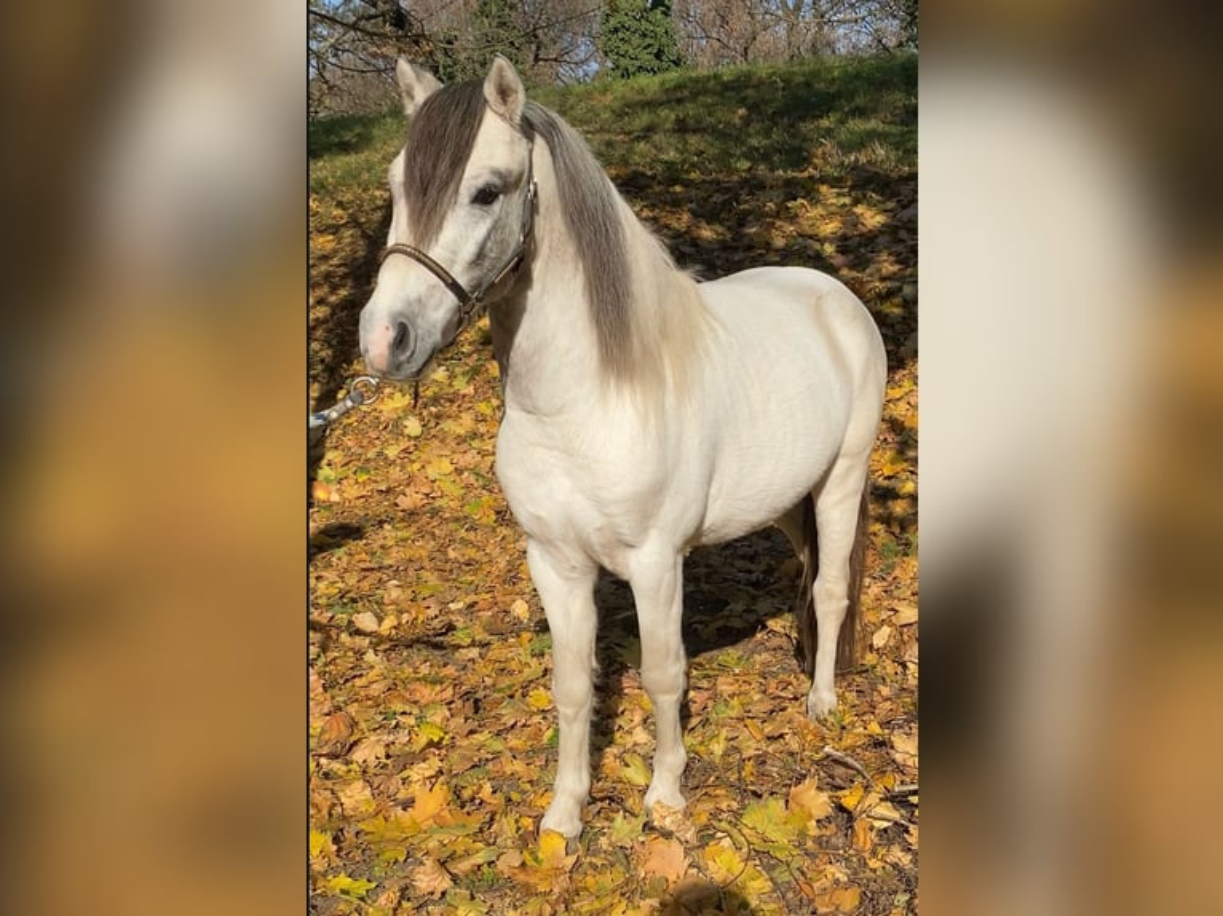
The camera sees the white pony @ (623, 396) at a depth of 2.37 m.
